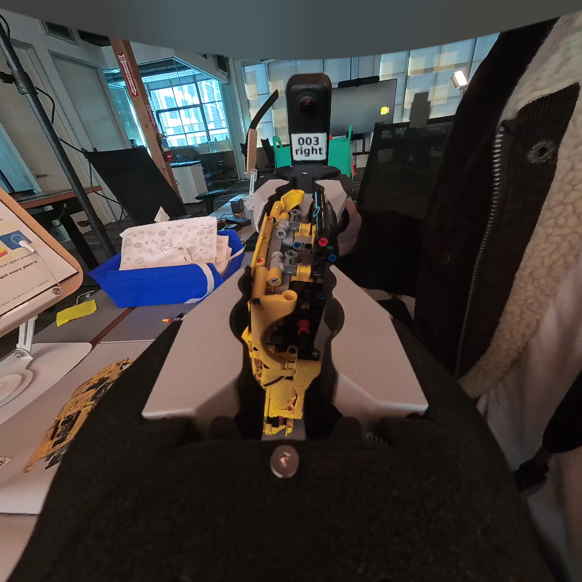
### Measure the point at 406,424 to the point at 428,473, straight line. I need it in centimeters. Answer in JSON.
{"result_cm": 1.2}

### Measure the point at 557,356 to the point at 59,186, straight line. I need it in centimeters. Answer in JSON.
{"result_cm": 533.3}

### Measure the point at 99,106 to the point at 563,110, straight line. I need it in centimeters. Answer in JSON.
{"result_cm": 631.4}

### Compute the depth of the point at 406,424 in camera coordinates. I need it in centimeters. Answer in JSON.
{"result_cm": 6.0}

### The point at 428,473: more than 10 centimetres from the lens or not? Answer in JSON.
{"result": false}

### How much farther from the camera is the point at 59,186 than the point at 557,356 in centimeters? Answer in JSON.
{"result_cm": 352.2}

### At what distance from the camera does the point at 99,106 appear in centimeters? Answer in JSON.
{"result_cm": 430.8}

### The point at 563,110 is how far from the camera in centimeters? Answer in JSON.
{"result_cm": 13.0}

